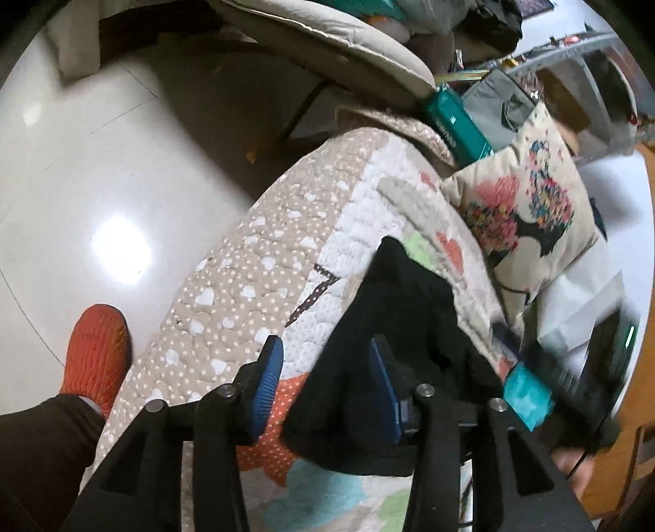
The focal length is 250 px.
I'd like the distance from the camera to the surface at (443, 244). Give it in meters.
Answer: 0.346 m
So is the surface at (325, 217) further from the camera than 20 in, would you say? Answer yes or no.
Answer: no
